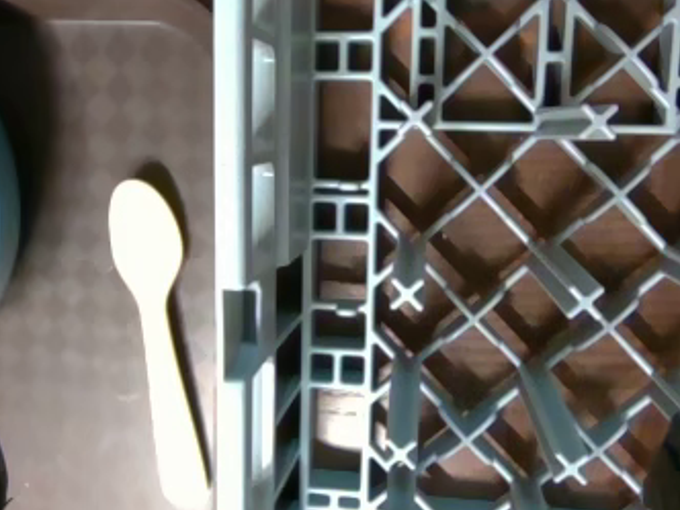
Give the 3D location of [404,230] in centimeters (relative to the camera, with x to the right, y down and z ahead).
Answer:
(2.8, -1.1, 29.1)

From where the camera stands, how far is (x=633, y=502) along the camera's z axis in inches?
11.66

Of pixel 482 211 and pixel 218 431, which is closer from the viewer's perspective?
pixel 218 431

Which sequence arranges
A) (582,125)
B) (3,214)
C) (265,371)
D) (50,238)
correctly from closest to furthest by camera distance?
(582,125) < (265,371) < (3,214) < (50,238)

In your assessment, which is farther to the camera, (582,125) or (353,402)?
(353,402)

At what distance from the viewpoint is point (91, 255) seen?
315 millimetres

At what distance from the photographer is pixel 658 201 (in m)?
0.277

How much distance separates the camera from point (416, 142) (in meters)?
0.283

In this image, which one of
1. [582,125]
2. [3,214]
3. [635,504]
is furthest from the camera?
[635,504]

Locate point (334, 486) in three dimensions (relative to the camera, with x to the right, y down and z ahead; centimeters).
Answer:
(-0.3, 10.6, 30.8)

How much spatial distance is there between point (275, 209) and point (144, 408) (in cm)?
14.8

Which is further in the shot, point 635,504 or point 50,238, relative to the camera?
point 50,238

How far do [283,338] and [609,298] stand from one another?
0.451 ft

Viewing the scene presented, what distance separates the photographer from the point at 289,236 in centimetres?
25.3

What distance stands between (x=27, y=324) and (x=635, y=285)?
0.281 metres

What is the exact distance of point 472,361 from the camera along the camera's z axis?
0.301 m

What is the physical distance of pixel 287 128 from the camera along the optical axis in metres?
0.243

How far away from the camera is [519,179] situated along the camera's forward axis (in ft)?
0.927

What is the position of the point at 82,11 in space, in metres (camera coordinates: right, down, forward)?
(-0.116, -0.110, 0.292)

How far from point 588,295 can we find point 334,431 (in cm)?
13.6

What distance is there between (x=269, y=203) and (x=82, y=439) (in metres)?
0.186

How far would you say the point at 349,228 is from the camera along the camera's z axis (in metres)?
0.287

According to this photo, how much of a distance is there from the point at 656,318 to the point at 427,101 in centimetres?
13.5
